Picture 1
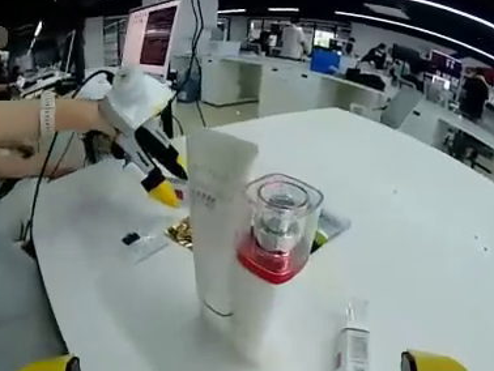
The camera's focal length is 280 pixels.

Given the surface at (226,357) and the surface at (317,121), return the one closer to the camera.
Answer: surface at (226,357)
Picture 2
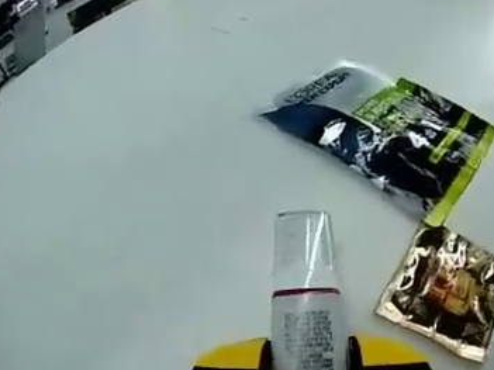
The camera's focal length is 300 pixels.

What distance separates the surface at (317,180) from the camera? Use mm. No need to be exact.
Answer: 176
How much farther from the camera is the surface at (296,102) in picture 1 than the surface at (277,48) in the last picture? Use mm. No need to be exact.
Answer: 2457
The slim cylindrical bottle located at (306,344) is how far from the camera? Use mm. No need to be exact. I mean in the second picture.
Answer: 95
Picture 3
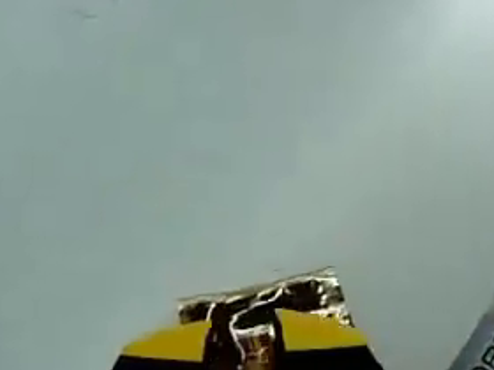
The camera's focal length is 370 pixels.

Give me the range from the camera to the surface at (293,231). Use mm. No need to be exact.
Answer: 161
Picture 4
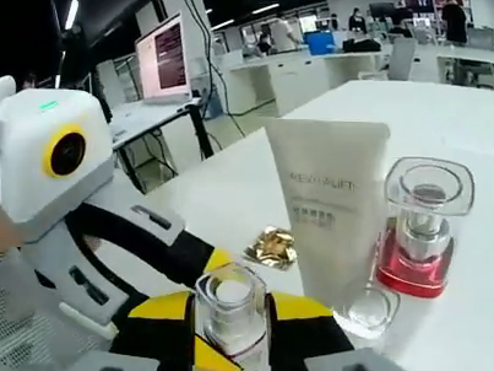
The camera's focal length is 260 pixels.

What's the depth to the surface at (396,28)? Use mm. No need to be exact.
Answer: 2991
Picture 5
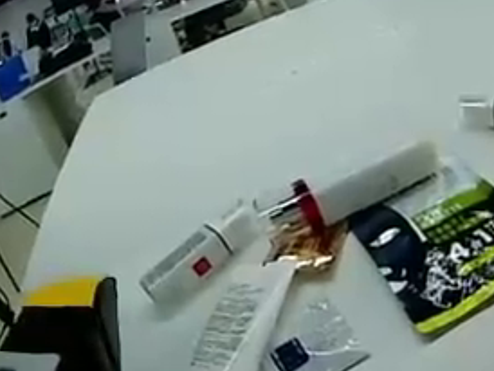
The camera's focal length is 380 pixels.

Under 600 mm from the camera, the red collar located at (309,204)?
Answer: Yes.
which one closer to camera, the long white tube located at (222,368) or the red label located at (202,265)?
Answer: long white tube
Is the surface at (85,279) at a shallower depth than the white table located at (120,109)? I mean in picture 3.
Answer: Yes.
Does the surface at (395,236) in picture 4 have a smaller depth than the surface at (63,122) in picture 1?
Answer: Yes.
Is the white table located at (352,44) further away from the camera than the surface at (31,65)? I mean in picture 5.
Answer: No.
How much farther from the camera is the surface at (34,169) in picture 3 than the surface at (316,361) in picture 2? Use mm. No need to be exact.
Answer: 93
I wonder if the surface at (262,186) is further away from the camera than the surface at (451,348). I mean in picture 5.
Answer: Yes.
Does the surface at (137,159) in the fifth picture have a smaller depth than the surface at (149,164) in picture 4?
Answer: Yes.
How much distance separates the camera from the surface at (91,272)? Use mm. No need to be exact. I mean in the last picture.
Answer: 398
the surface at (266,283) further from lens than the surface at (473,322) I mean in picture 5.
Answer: Yes.
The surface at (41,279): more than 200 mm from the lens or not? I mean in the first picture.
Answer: Yes.
